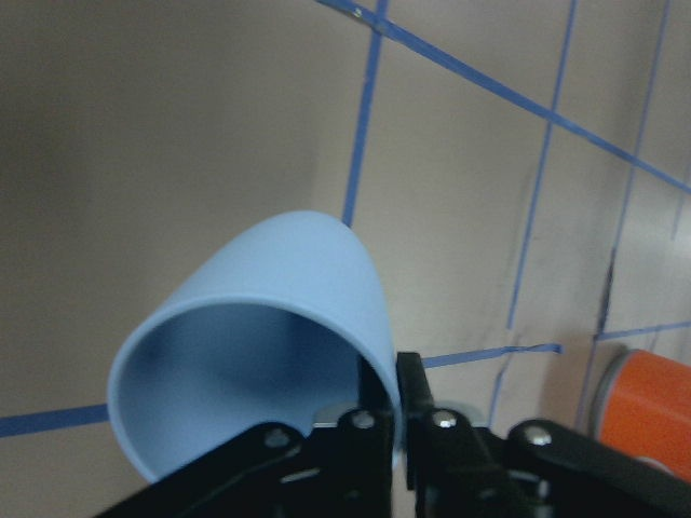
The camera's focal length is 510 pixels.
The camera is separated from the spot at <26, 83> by 205 mm.
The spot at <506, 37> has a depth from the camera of 412 mm.
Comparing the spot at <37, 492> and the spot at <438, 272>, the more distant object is the spot at <438, 272>.
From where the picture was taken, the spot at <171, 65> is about 241 mm away.
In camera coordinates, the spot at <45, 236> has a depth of 222 mm.
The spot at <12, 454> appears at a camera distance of 232 mm.
